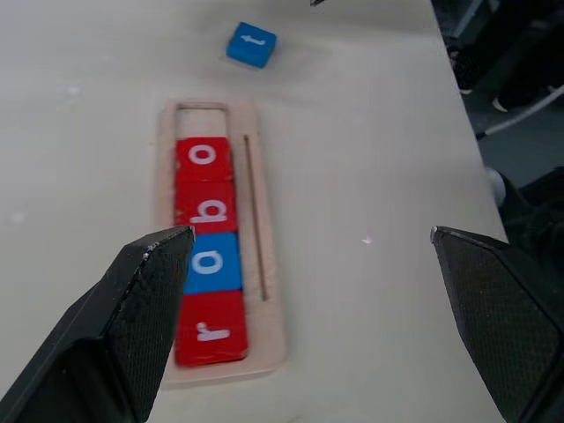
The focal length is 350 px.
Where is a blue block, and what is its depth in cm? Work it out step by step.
Pixel: (251, 46)
Endpoints: (232, 38), (272, 53)
Size in pixels = √((272 - 232)² + (53 - 38)²) = 43 px
True size ≈ 2.9 cm
Distance = focal length × true size / size in pixels = 350 × 2.9 / 43 = 23.6 cm
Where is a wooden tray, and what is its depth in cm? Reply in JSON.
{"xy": [185, 118], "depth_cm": 21.6}
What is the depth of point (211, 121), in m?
0.22
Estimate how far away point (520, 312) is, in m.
0.07
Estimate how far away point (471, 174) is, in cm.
22.8
